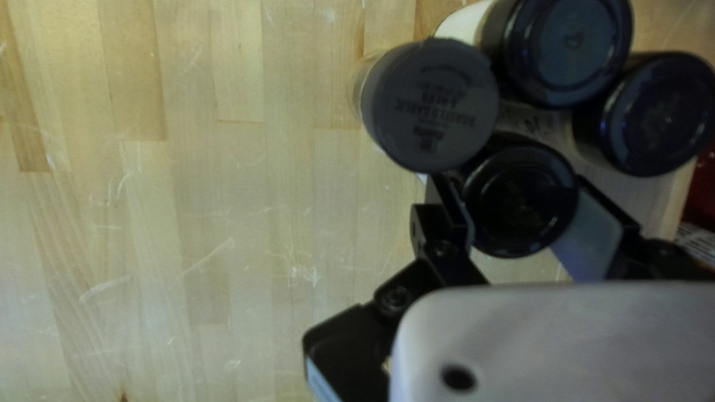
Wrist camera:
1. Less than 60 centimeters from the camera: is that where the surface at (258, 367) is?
yes
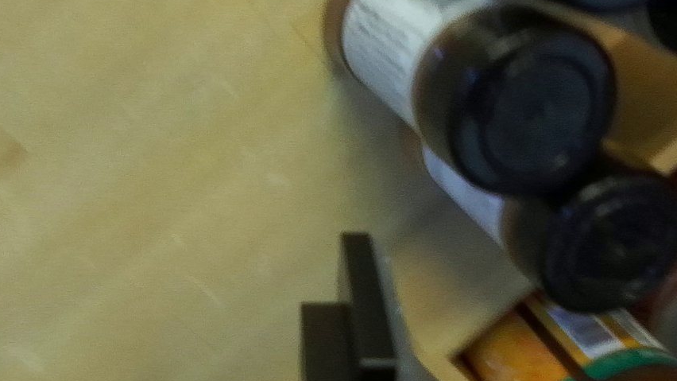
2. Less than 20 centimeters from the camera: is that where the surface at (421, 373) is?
no
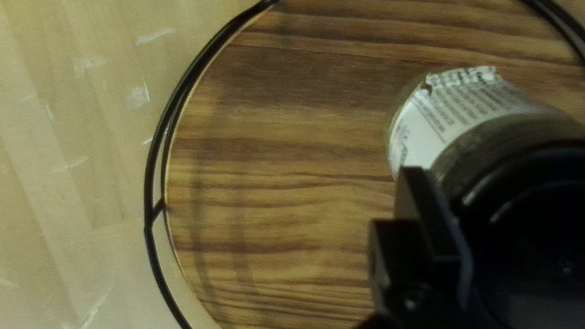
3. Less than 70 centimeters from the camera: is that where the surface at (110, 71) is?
yes
